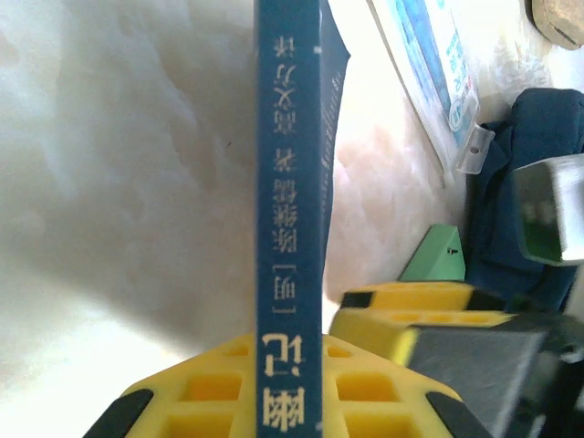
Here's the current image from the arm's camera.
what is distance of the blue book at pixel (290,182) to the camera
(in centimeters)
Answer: ~5.7 centimeters.
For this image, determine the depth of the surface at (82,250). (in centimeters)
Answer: ~11.1 centimeters.
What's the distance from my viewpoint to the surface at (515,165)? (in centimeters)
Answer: ~26.5 centimeters.
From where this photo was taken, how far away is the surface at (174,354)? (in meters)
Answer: ~0.135 meters.
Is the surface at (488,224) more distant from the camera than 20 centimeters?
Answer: Yes.
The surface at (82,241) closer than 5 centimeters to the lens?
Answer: No.
